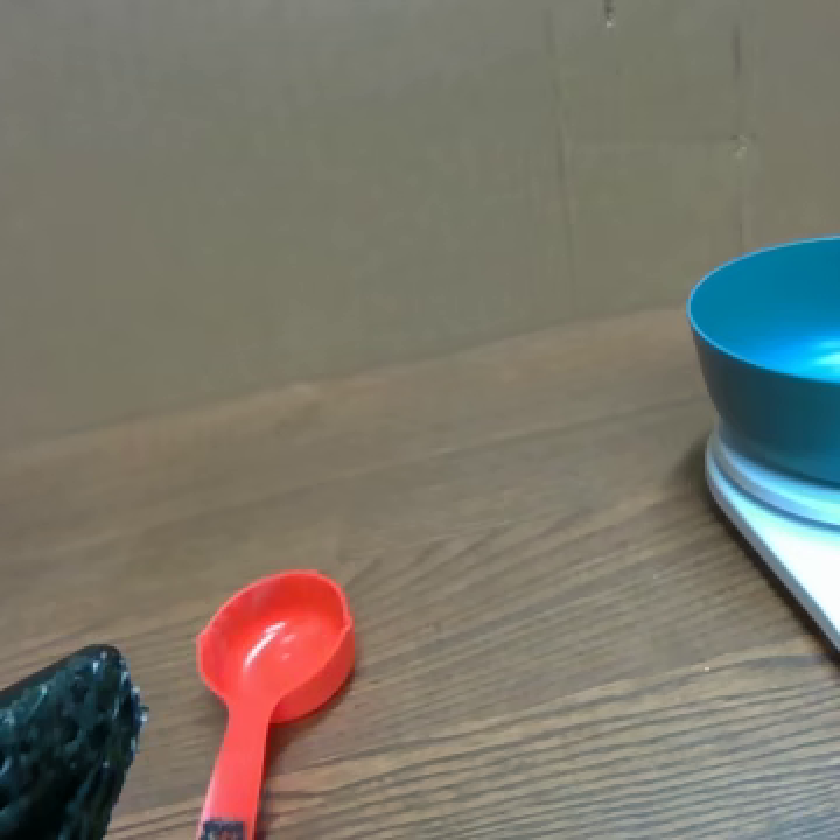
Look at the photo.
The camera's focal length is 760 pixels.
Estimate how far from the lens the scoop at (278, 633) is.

~33.7 cm.

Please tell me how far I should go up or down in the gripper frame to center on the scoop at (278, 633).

Down 16.1 cm.

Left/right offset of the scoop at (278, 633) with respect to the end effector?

Left 10.1 cm.

